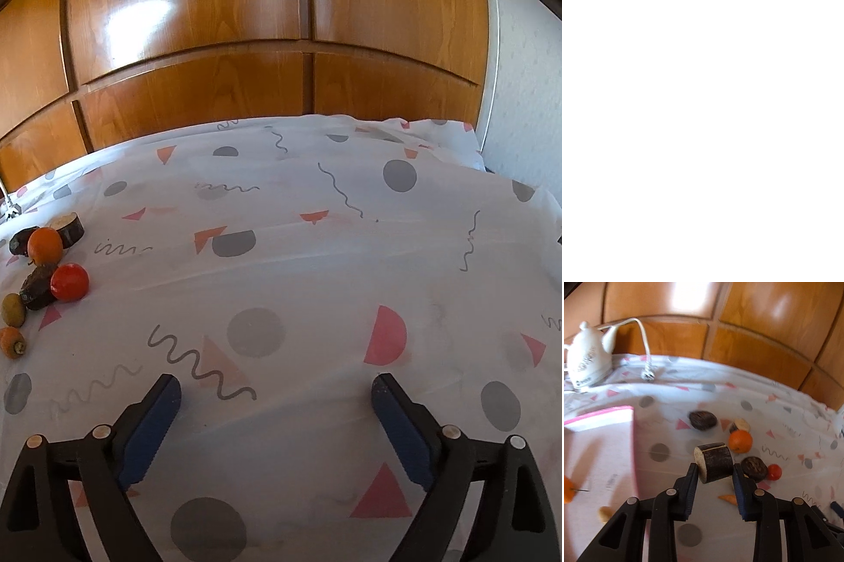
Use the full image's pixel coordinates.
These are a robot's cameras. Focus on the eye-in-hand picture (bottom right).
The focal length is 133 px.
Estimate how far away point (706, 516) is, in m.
0.14
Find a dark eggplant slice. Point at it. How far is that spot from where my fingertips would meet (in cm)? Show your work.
Where the fingertips would meet: pixel (714, 466), depth: about 13.1 cm
Dark eggplant slice: pixel (713, 462), depth: about 10.3 cm
Ahead = object depth - fingertip depth = 10.3 - 13.1 = -2.8 cm
Right of the fingertips: about 0.0 cm
Down from the fingertips: about -1.1 cm
Distance = sqrt(ahead^2 + right^2 + down^2) = sqrt((-2.8)^2 + 0.0^2 + (-1.1)^2) = 3.0 cm
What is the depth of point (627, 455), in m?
0.16
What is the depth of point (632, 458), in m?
0.13
